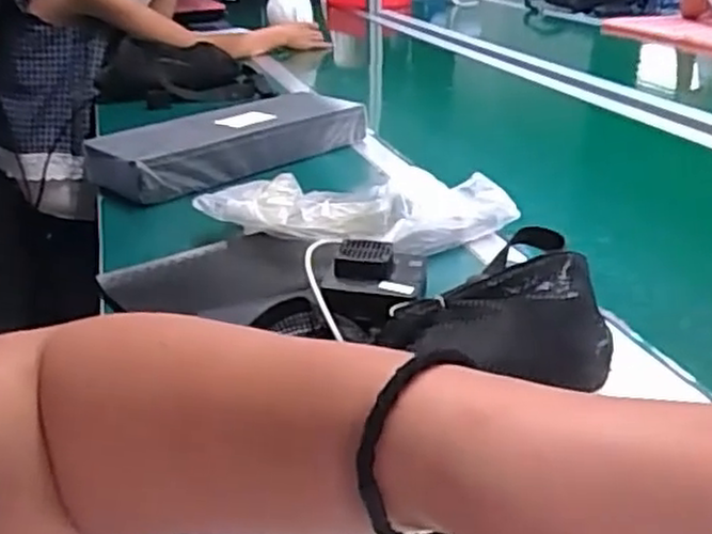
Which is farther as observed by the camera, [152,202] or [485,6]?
[485,6]

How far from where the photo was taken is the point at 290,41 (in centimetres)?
182.5

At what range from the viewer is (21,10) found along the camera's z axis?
60.12 inches

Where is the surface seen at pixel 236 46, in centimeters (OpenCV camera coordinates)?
(-27.3, -50.4, 174.5)

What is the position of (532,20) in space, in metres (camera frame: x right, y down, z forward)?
(0.568, -0.794, 2.462)

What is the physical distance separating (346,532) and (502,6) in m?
2.56

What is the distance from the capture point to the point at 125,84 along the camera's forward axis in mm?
1409

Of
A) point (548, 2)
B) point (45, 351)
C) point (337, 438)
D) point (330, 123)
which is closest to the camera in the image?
point (337, 438)

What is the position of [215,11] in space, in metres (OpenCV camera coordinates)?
(-0.428, -0.777, 2.320)

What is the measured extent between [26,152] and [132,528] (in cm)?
154.6

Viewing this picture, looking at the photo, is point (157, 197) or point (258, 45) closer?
point (157, 197)

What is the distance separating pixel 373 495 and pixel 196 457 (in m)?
0.07

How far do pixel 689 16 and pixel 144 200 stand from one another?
1.76 m

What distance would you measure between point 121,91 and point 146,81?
0.05 metres

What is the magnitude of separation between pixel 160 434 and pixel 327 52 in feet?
5.66

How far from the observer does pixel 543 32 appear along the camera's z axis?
2.48 meters

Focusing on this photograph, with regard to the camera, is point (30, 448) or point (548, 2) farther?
point (548, 2)

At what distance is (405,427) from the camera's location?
0.597 ft

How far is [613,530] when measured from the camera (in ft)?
0.50

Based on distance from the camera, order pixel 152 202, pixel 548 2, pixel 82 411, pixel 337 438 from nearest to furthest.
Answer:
pixel 337 438 < pixel 82 411 < pixel 152 202 < pixel 548 2

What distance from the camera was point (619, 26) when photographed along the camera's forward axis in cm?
210.5

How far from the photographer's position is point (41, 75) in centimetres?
158.9

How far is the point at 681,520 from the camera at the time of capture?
0.15 meters
